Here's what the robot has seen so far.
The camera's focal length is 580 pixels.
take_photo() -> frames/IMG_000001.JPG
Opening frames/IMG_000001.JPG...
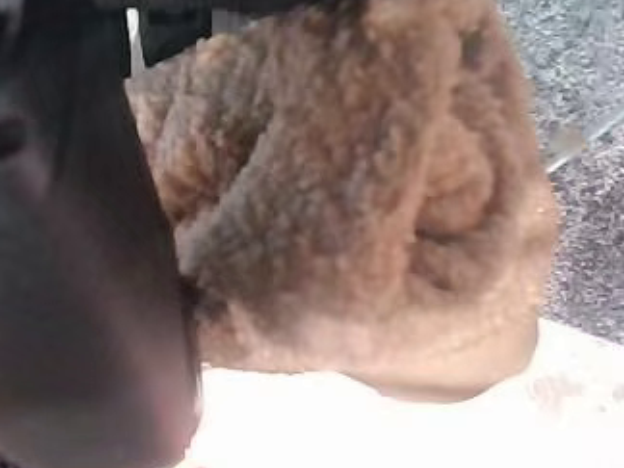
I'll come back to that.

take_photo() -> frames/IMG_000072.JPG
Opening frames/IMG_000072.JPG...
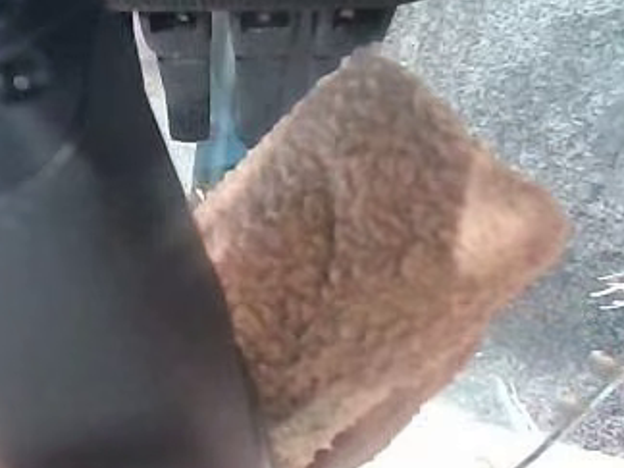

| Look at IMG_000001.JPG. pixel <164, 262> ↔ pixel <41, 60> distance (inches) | 1.4 |
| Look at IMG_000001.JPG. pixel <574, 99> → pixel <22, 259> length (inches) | 22.5 |
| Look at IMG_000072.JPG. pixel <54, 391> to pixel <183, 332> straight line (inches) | 0.8 |
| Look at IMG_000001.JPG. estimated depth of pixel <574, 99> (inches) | 21.8 |
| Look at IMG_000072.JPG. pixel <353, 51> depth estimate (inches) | 4.3 |
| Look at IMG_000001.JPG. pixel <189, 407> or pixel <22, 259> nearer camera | pixel <22, 259> |
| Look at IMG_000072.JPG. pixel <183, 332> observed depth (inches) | 3.6 |
